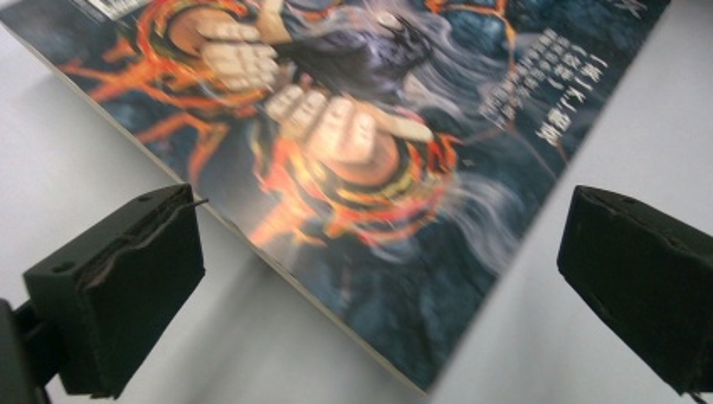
the spot at (345, 261) depth from viewpoint (cm) ... 10.3
the spot at (283, 93) camera depth (cm) ... 12.4
deeper of the spot at (695, 239) and the spot at (37, 42) ... spot at (37, 42)
camera-to-spot at (375, 164) distance (cm) ... 11.7
